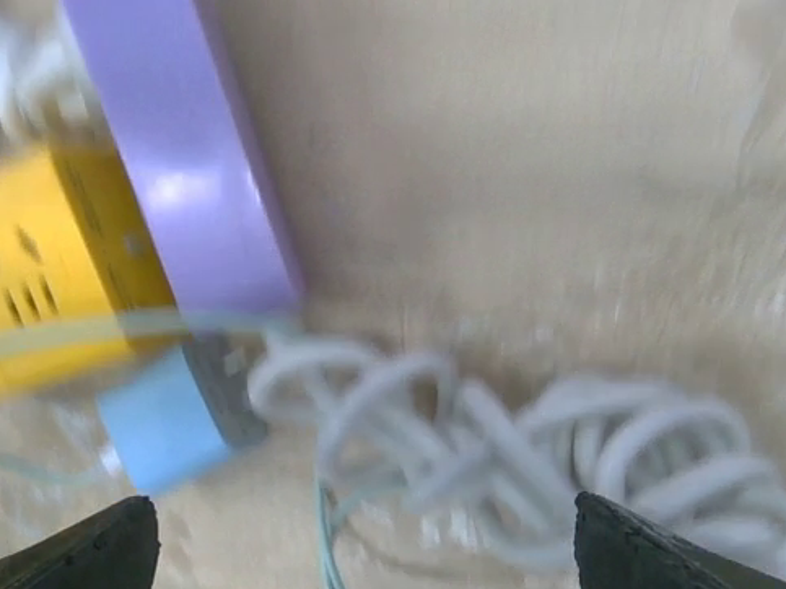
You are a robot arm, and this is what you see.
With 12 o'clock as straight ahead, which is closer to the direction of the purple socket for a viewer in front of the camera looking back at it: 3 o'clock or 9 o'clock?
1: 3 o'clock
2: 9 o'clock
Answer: 1
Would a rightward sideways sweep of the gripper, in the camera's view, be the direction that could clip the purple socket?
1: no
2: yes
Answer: 1
